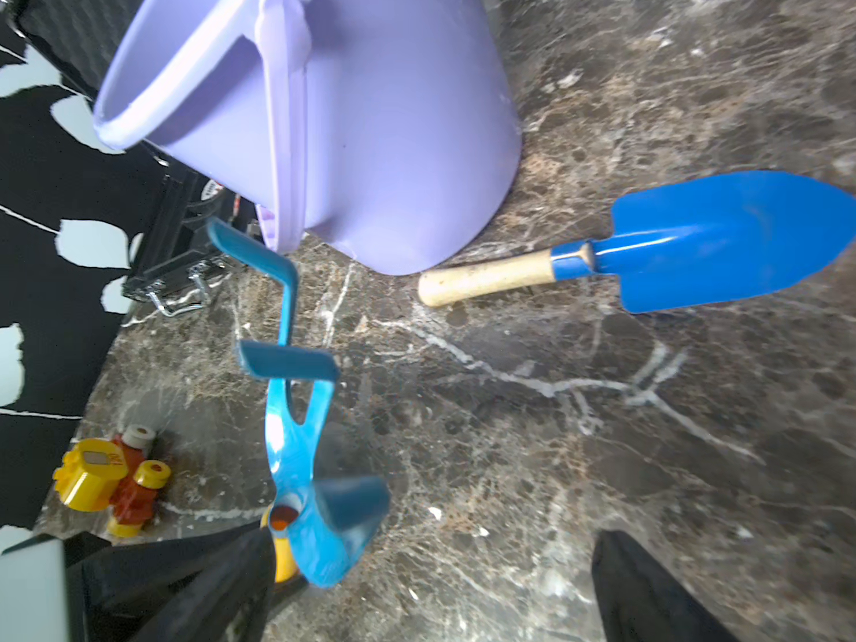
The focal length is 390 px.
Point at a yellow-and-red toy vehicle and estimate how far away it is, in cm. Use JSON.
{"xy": [114, 484], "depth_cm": 35.6}
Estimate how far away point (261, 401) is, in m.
0.342
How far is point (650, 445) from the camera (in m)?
0.175
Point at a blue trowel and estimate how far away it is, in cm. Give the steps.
Location: (721, 238)
Edge pixels: (634, 194), (653, 311)
Span in the image = √((653 - 634)² + (311 - 194)²) = 119 px
Real span ≈ 5.9 cm
Distance = focal length × real span / span in the image = 390 × 5.9 / 119 = 19.3 cm
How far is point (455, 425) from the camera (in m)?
0.231
